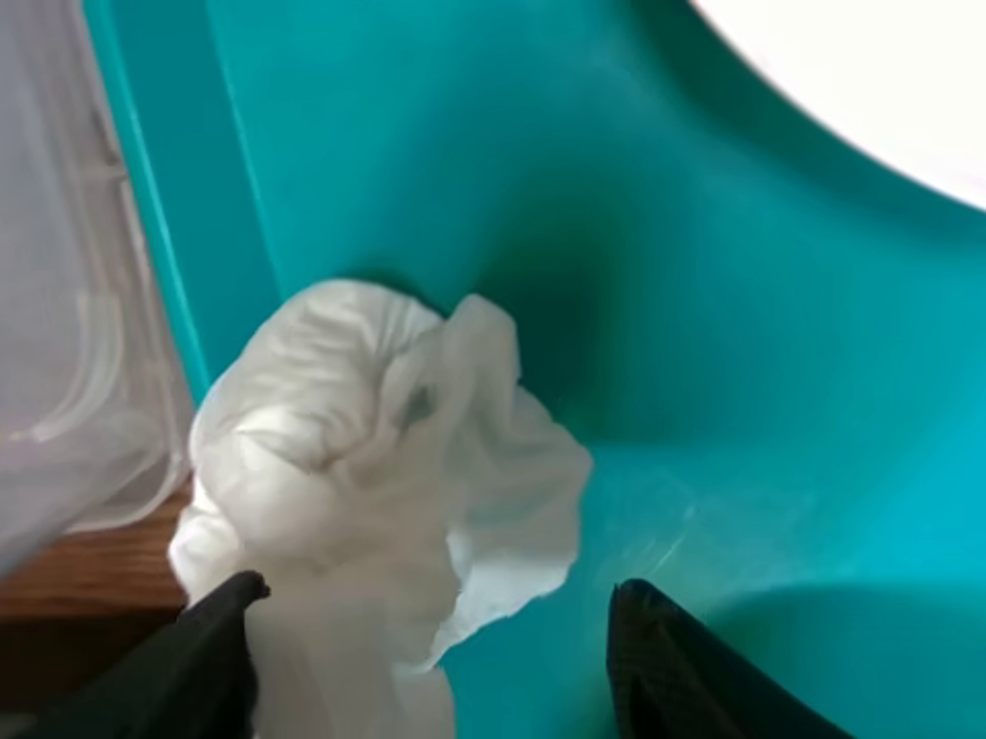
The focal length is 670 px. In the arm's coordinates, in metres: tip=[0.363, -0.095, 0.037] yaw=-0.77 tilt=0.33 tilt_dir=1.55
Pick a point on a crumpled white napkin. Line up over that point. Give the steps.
Crumpled white napkin: pixel (383, 473)
Going straight down, the gripper lands at: (441, 596)
Offset right in the picture ~ -0.011 m
Offset up in the picture ~ 0.016 m
Picture right, in the arm's axes = (cos(yaw), sin(yaw)) = (cos(-0.77), sin(-0.77)) = (0.718, -0.696)
Picture up, in the arm's axes = (-sin(yaw), cos(yaw)) = (0.696, 0.718)
Move = offset right * picture right + offset up * picture up = -0.011 * (0.718, -0.696) + 0.016 * (0.696, 0.718) = (0.003, 0.019) m
Goal = tip + move = (0.363, -0.095) + (0.003, 0.019) = (0.366, -0.076) m
Distance to move = sqrt(0.003**2 + 0.019**2) = 0.019 m
Already lined up (within 0.02 m)? 0.019 < 0.02, so yes
